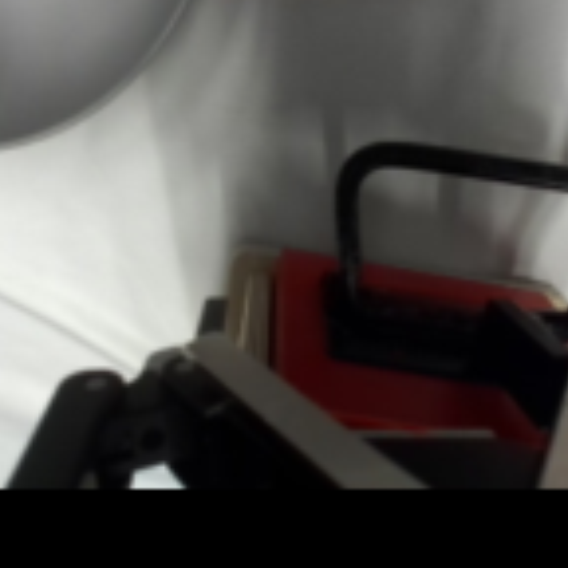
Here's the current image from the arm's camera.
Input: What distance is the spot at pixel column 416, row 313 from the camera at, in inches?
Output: 6.9 in
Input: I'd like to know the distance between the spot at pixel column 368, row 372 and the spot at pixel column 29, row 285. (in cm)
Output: 17.6 cm
